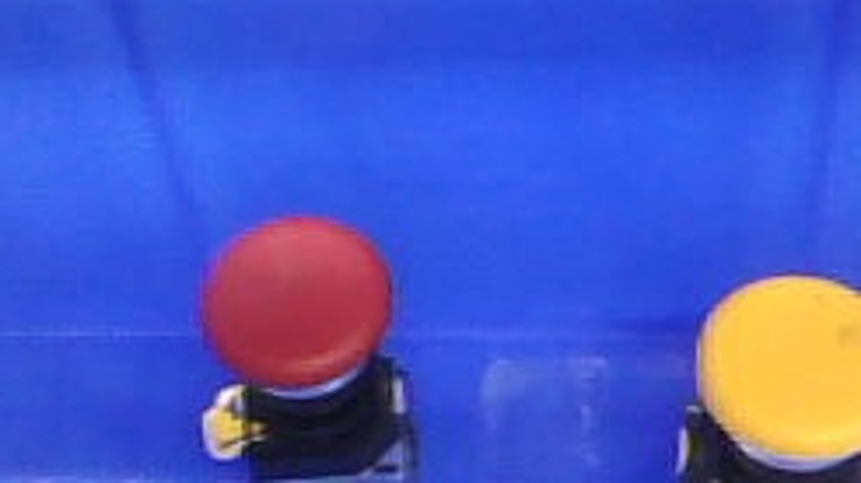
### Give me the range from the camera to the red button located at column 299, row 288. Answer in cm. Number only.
32.8

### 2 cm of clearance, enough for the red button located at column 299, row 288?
no

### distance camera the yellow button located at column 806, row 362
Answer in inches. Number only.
12.1

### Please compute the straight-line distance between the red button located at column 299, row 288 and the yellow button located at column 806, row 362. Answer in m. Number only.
0.096

